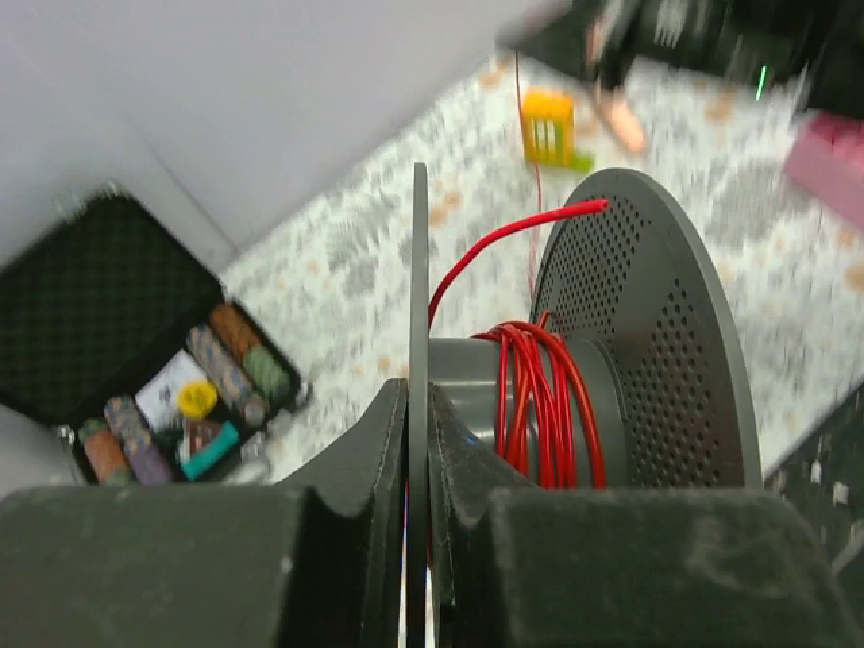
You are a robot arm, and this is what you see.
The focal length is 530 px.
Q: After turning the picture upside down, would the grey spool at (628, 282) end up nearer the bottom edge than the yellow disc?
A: Yes
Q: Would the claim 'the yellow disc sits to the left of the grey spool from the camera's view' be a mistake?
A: No
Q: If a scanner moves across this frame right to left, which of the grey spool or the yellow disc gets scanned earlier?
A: The grey spool
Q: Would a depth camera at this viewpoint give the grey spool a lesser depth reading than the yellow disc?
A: Yes
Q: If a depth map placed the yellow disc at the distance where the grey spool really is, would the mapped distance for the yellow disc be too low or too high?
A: Too low
